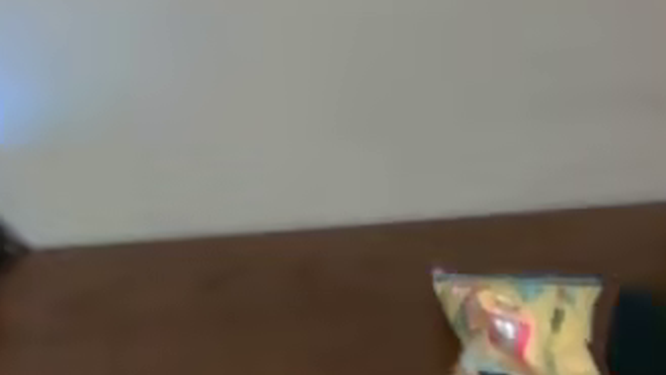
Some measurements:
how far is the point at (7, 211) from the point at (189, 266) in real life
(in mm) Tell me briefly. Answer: Taking depth into account, the point at (189, 266) and the point at (7, 211) are 203 millimetres apart.
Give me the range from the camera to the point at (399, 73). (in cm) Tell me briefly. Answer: The distance from the camera to the point at (399, 73) is 67.1 centimetres.
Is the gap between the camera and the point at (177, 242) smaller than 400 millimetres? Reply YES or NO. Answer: NO
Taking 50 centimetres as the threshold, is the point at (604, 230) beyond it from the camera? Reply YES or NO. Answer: YES
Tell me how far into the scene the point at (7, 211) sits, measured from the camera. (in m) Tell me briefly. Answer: The camera sees the point at (7, 211) at a depth of 0.654 metres.
